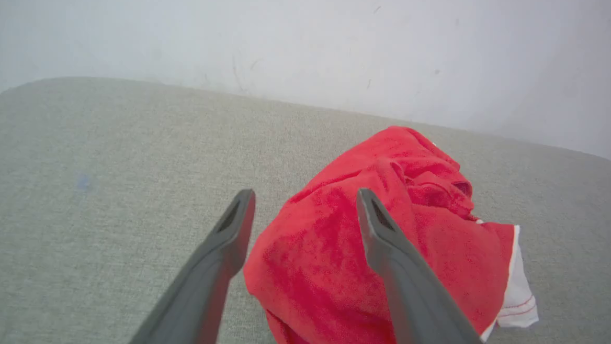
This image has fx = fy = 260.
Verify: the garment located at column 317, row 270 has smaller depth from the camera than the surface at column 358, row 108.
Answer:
Yes.
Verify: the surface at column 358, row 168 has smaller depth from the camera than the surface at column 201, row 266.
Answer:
No.
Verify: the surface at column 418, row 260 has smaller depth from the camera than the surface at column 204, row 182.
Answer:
Yes.
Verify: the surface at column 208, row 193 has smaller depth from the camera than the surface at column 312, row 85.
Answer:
Yes.
